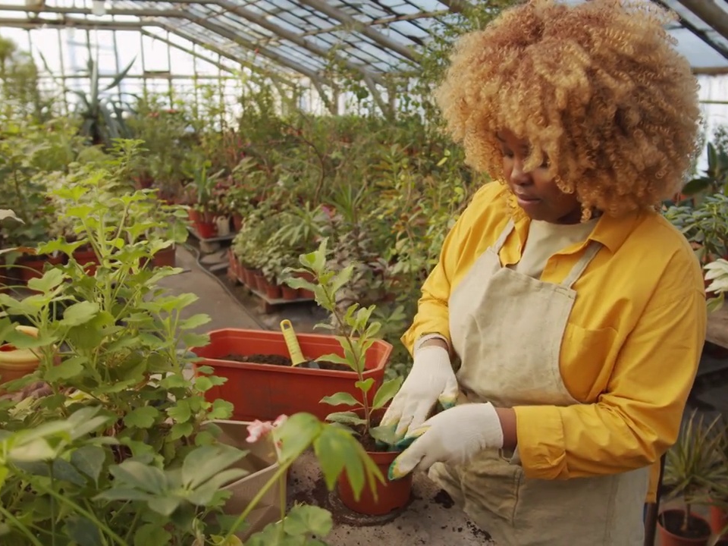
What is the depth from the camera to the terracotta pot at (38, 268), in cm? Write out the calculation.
Edge pixels: (20, 276), (63, 258)
Real span across the view ~ 19.6 cm
Apparent span = sqrt((63 - 20)**2 + (276 - 258)**2) = 47 px
Focal length ~ 650 px
Depth = focal length * real span / apparent span = 650 * 19.6 / 47 = 271.1 cm
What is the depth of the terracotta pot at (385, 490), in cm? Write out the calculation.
Edge pixels: (336, 483), (412, 483)
Real span across the view ~ 13.4 cm
Apparent span = 412 - 336 = 76 px
Depth = focal length * real span / apparent span = 650 * 13.4 / 76 = 114.6 cm
